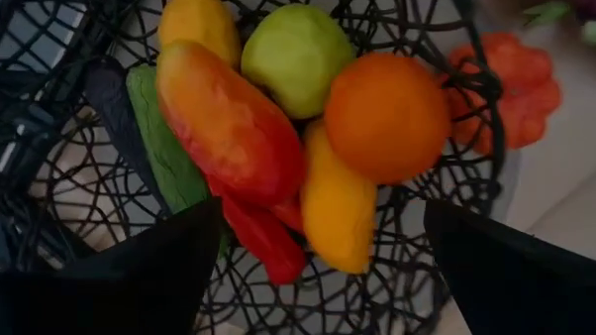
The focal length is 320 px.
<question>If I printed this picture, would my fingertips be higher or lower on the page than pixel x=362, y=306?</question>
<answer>Higher.</answer>
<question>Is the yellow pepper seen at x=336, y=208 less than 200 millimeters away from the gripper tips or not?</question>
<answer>Yes.</answer>
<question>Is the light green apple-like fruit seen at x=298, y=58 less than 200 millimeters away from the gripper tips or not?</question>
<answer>Yes.</answer>
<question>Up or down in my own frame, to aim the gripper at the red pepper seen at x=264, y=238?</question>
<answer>Down.</answer>
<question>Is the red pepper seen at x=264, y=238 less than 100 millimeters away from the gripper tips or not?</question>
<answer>No.</answer>
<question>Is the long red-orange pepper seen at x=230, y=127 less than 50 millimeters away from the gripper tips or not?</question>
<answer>No.</answer>
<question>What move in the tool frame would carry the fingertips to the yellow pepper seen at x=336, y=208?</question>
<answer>13 millimeters right / 48 millimeters down / 93 millimeters forward.</answer>
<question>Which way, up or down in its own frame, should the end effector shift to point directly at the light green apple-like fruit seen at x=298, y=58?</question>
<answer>Up.</answer>
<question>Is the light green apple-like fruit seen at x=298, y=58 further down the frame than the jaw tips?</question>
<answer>No.</answer>
